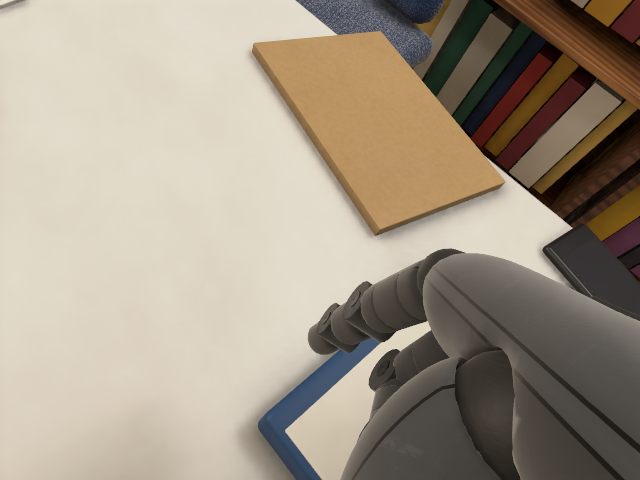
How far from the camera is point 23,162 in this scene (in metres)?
0.348

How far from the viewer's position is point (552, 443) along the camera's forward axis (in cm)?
6.4

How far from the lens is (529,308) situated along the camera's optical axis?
0.086 m

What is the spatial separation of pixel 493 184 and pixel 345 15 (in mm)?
723

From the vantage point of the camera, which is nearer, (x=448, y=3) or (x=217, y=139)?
(x=217, y=139)

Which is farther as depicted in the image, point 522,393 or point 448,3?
point 448,3

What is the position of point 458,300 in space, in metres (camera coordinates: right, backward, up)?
(0.031, -0.104, -0.014)

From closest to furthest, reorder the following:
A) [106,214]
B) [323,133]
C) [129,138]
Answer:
[106,214], [129,138], [323,133]

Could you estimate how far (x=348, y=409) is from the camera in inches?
11.49

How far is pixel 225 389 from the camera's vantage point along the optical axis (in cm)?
30.6

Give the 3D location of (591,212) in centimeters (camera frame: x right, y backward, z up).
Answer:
(86.1, -146.2, 8.7)

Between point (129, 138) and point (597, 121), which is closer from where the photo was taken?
point (129, 138)

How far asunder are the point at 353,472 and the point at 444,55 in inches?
69.04

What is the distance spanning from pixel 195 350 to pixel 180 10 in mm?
379

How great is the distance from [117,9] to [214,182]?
23.3cm

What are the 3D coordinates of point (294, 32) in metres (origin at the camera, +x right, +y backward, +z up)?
(-0.030, -0.541, 0.244)

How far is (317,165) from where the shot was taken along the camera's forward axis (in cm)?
43.9

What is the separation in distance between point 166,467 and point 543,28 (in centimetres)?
142.2

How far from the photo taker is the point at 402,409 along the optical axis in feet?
0.283

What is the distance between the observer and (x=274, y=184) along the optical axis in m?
0.411

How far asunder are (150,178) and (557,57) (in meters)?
1.475

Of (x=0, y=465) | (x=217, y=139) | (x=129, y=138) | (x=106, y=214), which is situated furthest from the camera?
(x=217, y=139)

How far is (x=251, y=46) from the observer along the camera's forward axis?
0.504 meters
